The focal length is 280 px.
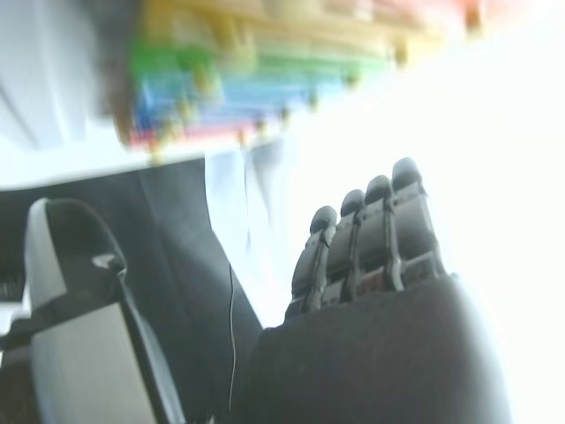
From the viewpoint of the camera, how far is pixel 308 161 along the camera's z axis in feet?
1.136

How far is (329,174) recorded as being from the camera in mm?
337
